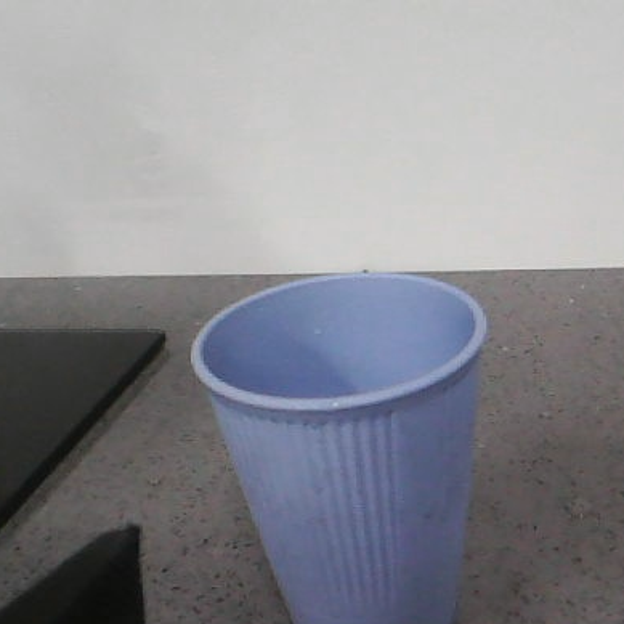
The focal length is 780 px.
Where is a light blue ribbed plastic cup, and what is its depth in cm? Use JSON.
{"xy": [339, 377], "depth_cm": 26.6}
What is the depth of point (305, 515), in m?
0.209
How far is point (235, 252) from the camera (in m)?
0.554
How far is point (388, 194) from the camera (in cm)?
51.4
